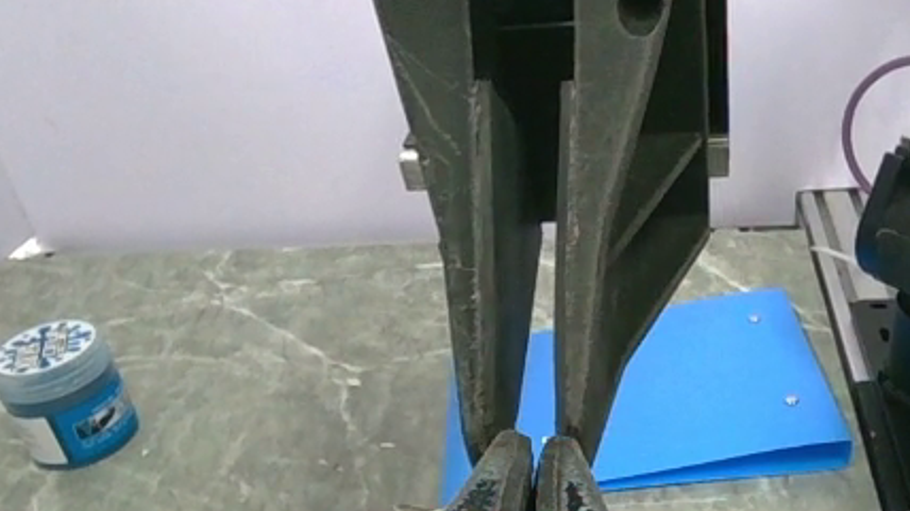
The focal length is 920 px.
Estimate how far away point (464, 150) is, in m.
0.163
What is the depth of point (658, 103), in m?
0.190
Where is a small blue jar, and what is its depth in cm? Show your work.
Pixel: (60, 386)
Endpoints: (34, 328), (93, 460)
Size in the image = √((93 − 34)² + (460 − 328)²) = 145 px
Real size ≈ 8.7 cm
Depth = focal length × real size / size in the image = 920 × 8.7 / 145 = 55.2 cm
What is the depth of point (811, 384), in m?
0.538
